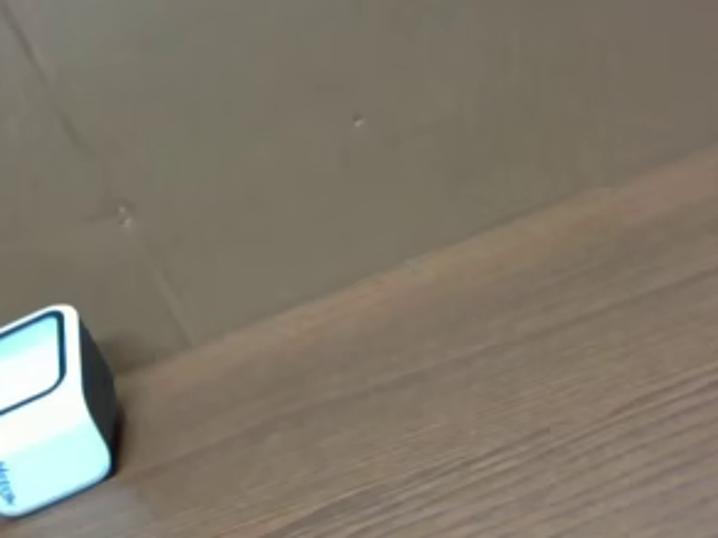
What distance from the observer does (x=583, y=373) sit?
0.430m

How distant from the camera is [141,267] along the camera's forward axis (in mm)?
633

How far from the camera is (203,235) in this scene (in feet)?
2.056

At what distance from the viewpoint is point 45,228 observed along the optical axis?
2.018 ft

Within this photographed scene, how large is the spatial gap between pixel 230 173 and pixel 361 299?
0.452 feet

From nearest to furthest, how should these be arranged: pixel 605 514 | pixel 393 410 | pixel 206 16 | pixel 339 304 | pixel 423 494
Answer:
pixel 605 514 < pixel 423 494 < pixel 393 410 < pixel 206 16 < pixel 339 304

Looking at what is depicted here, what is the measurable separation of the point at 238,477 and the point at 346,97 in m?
0.286

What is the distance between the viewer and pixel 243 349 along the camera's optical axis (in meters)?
0.614

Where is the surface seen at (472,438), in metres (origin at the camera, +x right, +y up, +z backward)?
(0.058, -0.088, -0.416)

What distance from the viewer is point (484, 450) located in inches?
15.84

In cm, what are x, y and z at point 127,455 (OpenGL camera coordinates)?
(-16.0, -12.8, -53.6)

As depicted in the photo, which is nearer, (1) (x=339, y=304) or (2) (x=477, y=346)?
(2) (x=477, y=346)

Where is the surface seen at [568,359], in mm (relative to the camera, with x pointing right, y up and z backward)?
(114, -50, -446)

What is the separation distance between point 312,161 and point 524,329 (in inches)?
8.47

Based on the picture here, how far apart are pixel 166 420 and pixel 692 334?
34.5 centimetres

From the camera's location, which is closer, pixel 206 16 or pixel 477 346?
pixel 477 346

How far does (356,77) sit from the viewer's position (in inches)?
23.12

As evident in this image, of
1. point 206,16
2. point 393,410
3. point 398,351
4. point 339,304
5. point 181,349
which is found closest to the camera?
point 393,410

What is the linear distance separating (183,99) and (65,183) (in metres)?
0.114

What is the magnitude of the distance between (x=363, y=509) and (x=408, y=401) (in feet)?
0.289

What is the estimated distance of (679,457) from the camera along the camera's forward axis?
35.2 cm

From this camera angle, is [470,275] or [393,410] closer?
[393,410]

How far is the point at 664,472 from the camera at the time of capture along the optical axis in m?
0.346
